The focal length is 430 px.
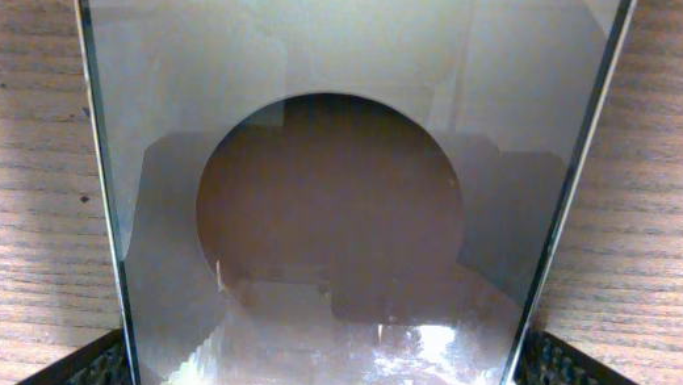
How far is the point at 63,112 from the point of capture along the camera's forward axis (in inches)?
2.89

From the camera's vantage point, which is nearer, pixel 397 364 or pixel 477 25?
pixel 477 25

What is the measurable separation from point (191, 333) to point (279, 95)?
5.3cm

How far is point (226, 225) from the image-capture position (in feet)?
0.260

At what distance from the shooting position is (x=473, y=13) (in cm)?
6.7

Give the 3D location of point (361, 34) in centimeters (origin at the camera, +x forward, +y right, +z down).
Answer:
(6.8, 0.3, -2.5)

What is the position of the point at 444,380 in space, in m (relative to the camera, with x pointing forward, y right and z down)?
(0.093, 0.023, 0.041)

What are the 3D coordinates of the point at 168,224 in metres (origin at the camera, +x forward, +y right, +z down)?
(0.079, -0.033, 0.006)

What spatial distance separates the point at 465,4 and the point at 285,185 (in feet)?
0.136

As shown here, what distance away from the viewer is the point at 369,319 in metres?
0.087

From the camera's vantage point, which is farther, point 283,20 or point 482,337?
point 482,337

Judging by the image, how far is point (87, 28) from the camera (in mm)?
67

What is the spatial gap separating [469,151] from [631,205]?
34 millimetres

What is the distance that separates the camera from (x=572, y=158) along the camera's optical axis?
7.7cm

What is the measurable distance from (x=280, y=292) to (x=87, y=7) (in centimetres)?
5.9

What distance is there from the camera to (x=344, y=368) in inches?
3.58

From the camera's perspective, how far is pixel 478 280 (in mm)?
84

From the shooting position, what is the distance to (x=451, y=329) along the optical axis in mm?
88

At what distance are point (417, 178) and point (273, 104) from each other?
28 millimetres

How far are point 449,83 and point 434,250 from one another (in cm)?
3.1
